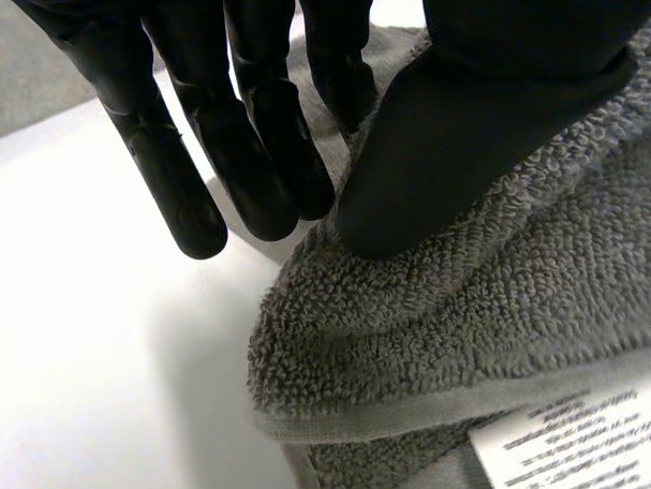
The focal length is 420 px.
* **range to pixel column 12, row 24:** 55.5 centimetres
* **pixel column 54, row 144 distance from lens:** 54.1 centimetres
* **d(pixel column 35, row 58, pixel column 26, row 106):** 6.9 centimetres
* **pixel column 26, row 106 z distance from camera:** 59.8 centimetres
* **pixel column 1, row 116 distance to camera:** 58.6 centimetres
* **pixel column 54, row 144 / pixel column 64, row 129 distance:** 4.2 centimetres
